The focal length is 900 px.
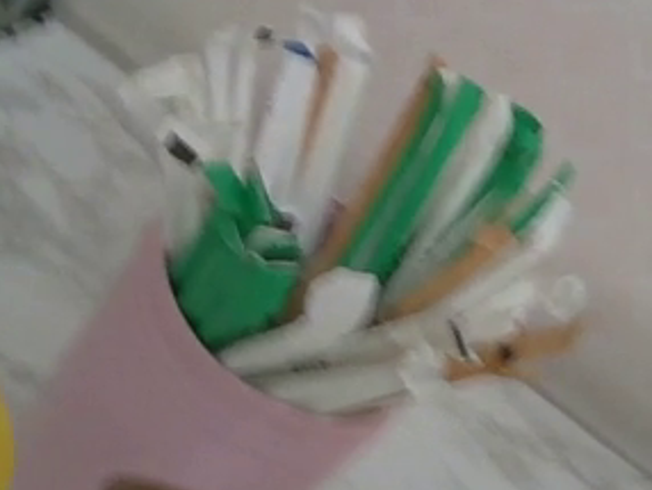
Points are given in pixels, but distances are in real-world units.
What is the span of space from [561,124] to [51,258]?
11.72 inches

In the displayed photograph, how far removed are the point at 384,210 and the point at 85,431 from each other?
4.70 inches

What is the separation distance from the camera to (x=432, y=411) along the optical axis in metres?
0.54

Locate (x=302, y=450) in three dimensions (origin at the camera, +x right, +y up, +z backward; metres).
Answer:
(-0.006, -0.061, -0.280)

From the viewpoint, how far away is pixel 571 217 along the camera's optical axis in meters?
0.56

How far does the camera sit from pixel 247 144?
0.996 feet

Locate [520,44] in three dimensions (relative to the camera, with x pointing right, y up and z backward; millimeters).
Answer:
(117, 120, -518)

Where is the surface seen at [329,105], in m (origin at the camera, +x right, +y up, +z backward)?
(0.001, 0.049, -0.313)

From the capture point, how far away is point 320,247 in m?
0.32

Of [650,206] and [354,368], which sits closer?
[354,368]

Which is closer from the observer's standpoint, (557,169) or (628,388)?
(557,169)

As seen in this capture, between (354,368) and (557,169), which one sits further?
(557,169)

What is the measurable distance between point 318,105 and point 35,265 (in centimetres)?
20.6

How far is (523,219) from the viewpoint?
291 mm

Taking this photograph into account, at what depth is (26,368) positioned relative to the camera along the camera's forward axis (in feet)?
1.37

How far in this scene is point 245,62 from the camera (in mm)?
284

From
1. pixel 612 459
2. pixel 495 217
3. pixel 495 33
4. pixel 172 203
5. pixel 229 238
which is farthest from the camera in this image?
pixel 612 459

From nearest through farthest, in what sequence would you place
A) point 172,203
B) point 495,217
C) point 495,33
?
point 172,203, point 495,217, point 495,33

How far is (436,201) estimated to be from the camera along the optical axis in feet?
1.01

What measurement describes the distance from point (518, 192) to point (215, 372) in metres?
0.12

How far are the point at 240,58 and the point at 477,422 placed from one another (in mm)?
342

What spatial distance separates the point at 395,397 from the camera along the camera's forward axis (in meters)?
0.26
